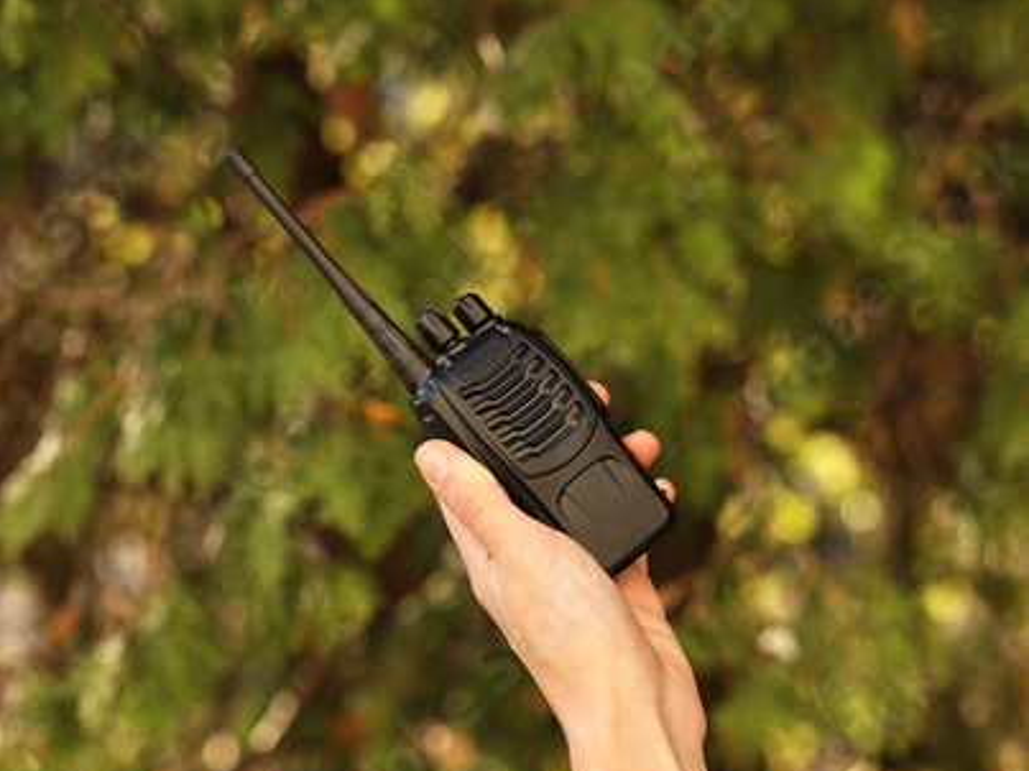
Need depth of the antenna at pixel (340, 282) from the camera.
Estimated at 715 millimeters.
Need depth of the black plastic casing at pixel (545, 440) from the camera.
Estimated at 697 millimeters.
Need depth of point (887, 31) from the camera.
Estimated at 1017 millimeters.
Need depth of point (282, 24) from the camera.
Estimated at 978 millimeters.
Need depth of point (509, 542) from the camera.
Estimated at 691 millimeters.
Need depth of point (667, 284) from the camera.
Estimated at 900 millimeters.
